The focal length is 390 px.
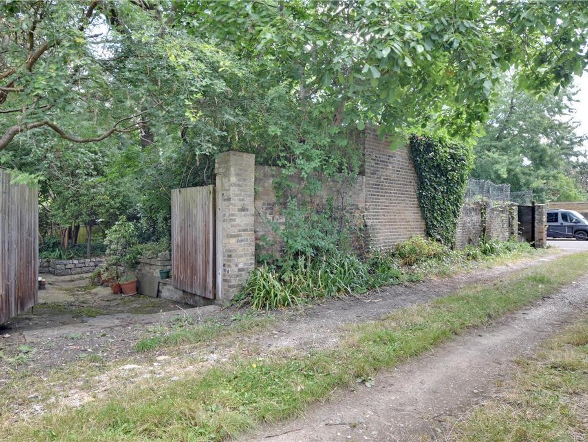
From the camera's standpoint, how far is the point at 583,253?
518 inches

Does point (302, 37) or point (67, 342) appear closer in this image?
point (67, 342)

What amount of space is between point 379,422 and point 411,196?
7.80 m

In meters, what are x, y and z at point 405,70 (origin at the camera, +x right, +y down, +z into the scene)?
(1.45, -1.97, 5.20)

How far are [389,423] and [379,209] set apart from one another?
254 inches

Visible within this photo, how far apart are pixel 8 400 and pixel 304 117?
5487 millimetres

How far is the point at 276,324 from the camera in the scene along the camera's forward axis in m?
5.01

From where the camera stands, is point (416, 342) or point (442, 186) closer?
point (416, 342)

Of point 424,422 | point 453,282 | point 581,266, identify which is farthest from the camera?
point 581,266

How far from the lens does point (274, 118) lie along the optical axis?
6.17 meters

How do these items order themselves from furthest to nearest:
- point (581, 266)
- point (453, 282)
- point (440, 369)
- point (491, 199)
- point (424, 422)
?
point (491, 199) > point (581, 266) > point (453, 282) > point (440, 369) > point (424, 422)

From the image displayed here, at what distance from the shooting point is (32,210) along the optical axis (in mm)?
5304

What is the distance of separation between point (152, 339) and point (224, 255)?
201 centimetres

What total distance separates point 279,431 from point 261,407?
0.23m

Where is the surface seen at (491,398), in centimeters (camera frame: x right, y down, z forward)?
(154, 139, 312)

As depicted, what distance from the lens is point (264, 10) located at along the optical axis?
5.56m

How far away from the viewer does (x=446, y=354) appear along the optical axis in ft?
13.4

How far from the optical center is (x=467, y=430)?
2.64 metres

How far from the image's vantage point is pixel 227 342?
428cm

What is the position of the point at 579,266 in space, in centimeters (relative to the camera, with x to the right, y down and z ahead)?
(720, 114, 1016)

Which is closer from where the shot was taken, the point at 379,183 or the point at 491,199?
the point at 379,183

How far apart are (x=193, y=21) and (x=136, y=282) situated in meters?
5.36

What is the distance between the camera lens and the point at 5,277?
4.43 m
